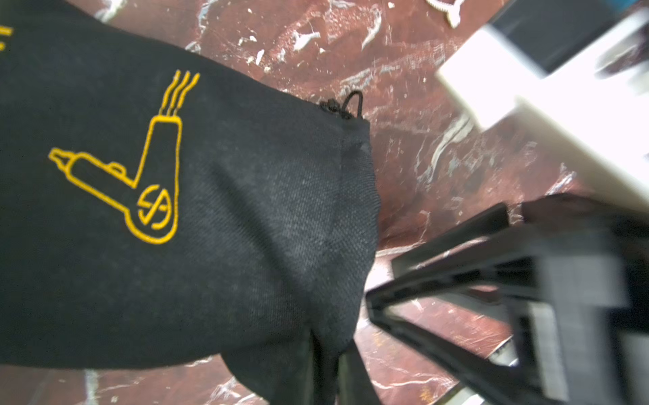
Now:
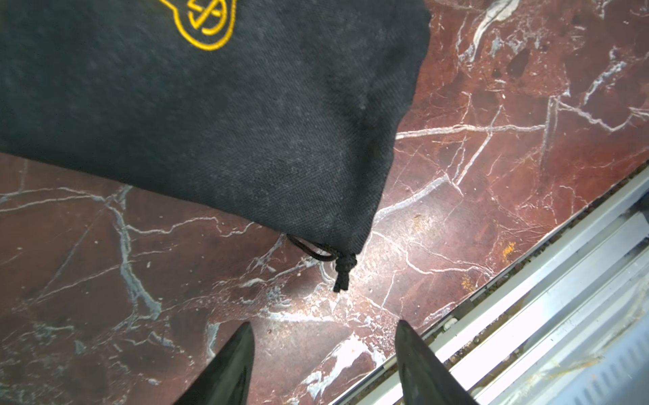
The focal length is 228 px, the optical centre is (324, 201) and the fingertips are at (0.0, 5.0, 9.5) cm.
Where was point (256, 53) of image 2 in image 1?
[205, 242]
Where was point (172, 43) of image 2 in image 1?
[125, 243]
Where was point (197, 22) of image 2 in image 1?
[146, 219]
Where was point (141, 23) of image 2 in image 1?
[94, 231]
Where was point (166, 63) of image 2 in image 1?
[116, 265]
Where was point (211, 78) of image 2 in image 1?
[164, 272]
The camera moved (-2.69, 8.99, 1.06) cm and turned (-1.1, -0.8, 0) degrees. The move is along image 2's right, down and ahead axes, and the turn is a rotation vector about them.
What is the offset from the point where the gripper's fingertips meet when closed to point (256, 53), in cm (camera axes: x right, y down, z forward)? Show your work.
Match in image 1: (205, 242)
Lens distortion: small
Corrected for the turn = (205, 242) rotated by (1.1, 0.8, 0) degrees = (209, 237)
Shift in y = 237 − 53 = 184 px
Pixels from centre = 237 − 201 = 36 px
Depth = (focal length × move down − pixels from centre × move ahead) / shift = (228 × 8.99 − 36 × 1.06) / 184 = (2049.72 − 38.16) / 184 = 2011.56 / 184 = 10.9 cm
Right of the camera ≈ -3.3 cm
Down from the camera ≈ -6.7 cm
Offset = (right, down, depth) − fingertips = (-3.3, -6.7, 10.9) − (0.0, 5.0, 9.5) = (-3.3, -11.7, 1.4) cm
If I closed now, would that point be between the fingertips? no
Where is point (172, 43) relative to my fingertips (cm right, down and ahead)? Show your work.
Match in image 1: (125, 243)
Lens distortion: small
Corrected for the turn = (125, 243) rotated by (1.1, 0.8, 0) degrees = (131, 238)
Shift in y = 238 − 43 = 195 px
Pixels from centre = 238 − 201 = 37 px
Depth = (focal length × move down − pixels from centre × move ahead) / shift = (228 × 8.99 − 37 × 1.06) / 195 = (2049.72 − 39.22) / 195 = 2010.5 / 195 = 10.3 cm
Right of the camera ≈ -6.9 cm
Down from the camera ≈ -6.7 cm
Offset = (right, down, depth) − fingertips = (-6.9, -6.7, 10.3) − (0.0, 5.0, 9.5) = (-6.9, -11.7, 0.8) cm
If I closed now, would that point be between the fingertips? no
